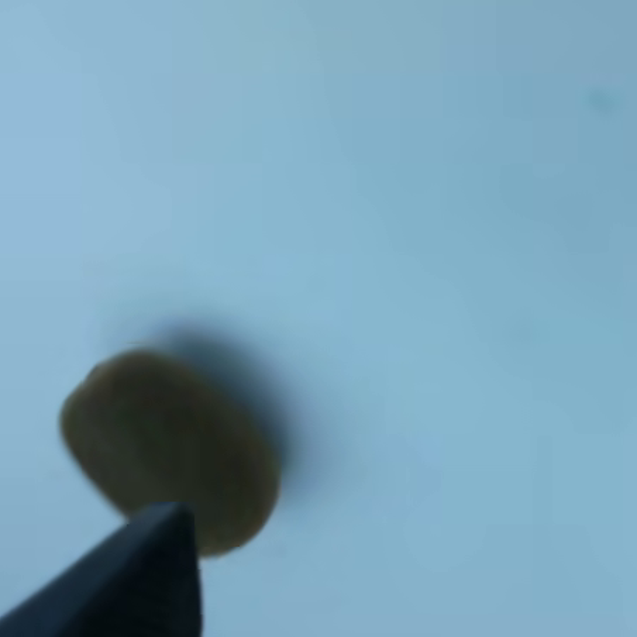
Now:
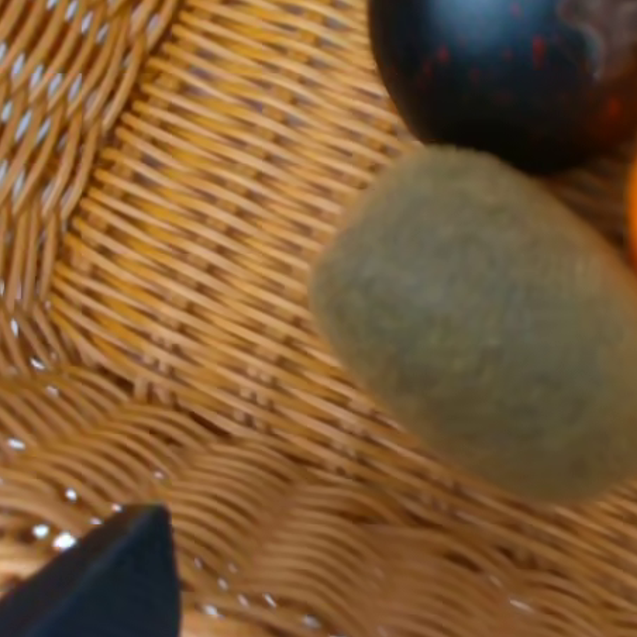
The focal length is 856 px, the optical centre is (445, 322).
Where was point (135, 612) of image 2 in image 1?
on the gripper
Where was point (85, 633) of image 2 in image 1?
on the gripper
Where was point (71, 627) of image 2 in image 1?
on the gripper
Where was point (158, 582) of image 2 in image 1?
on the gripper
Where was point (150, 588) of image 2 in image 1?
on the gripper
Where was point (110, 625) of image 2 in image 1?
on the gripper
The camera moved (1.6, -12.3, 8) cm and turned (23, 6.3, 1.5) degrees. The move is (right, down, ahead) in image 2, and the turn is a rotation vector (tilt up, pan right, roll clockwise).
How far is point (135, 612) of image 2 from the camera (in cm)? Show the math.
In image 1: it moves with the camera, so can't triangulate
Depth ≈ 9.0 cm
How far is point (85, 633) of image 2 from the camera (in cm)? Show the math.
In image 1: it moves with the camera, so can't triangulate
Depth ≈ 8.4 cm
